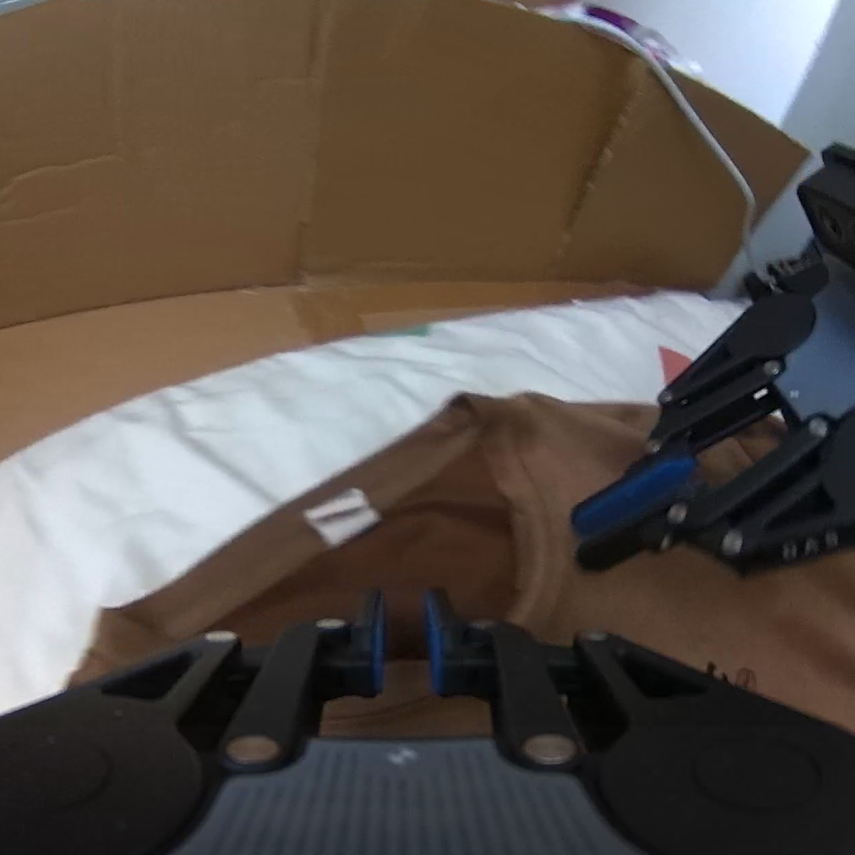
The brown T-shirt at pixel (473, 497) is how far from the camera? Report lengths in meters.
Depth: 0.204 meters.
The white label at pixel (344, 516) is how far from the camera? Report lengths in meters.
Depth: 0.198 meters.
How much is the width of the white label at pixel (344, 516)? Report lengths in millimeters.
Maybe 24 millimeters.
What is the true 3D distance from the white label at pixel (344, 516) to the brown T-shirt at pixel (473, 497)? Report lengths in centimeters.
That's roughly 5.3 centimeters.
